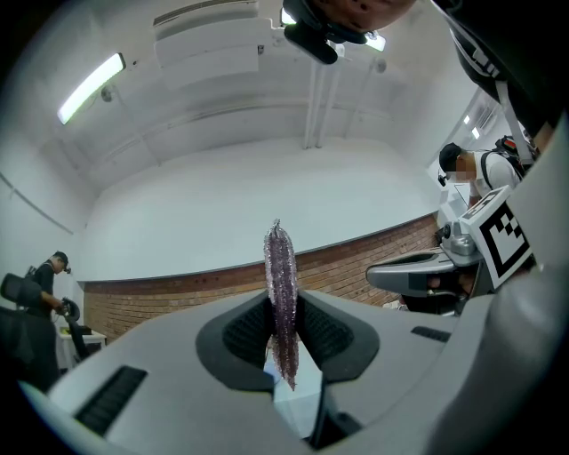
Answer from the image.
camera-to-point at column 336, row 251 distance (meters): 1.22
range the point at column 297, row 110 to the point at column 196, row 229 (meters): 2.03
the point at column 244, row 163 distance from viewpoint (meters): 1.57
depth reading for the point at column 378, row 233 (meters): 1.34
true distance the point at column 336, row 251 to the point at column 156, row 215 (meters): 1.91
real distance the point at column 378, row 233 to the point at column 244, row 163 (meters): 1.80
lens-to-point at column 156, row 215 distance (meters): 1.14
